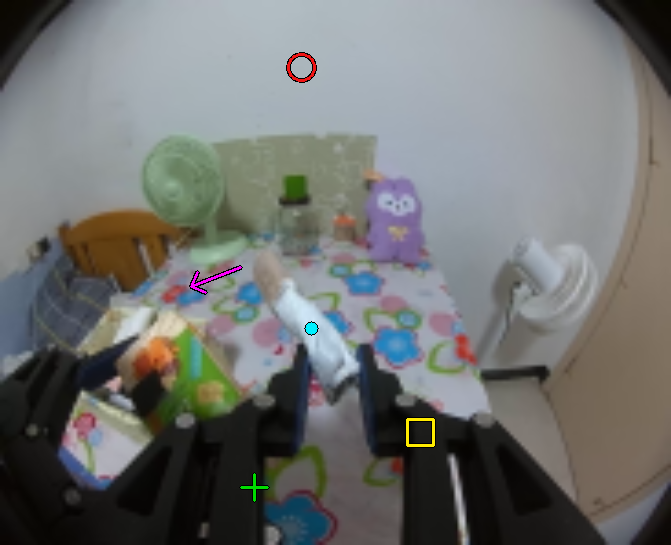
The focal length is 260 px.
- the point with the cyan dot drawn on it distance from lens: 111 millimeters
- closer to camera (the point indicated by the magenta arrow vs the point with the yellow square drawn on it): the point with the yellow square drawn on it
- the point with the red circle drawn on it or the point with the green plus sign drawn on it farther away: the point with the red circle drawn on it
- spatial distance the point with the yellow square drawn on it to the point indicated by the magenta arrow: 572 millimeters
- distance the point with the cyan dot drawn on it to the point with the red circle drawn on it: 674 millimeters
